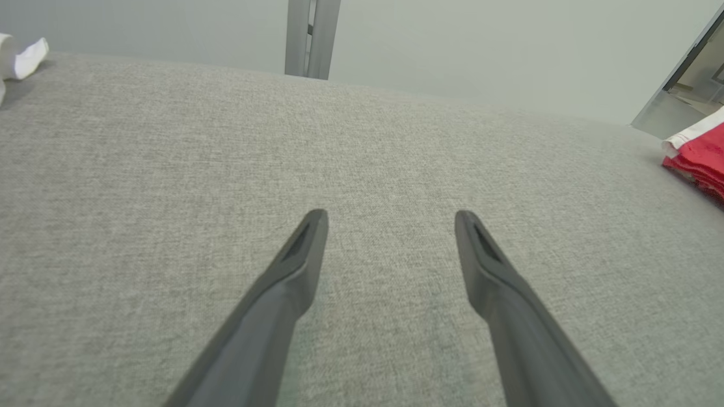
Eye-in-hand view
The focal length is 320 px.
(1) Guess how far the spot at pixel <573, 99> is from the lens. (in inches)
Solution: Its depth is about 30.6 inches.
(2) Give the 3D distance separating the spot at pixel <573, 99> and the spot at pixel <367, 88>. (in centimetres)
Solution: 74.5 centimetres or so.
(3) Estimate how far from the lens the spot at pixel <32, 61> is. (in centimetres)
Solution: Approximately 19.0 centimetres.
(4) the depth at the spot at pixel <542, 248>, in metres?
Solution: Around 0.162 metres.
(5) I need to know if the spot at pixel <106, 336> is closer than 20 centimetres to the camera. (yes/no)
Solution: Yes
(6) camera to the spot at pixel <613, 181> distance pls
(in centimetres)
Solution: About 24.9 centimetres.
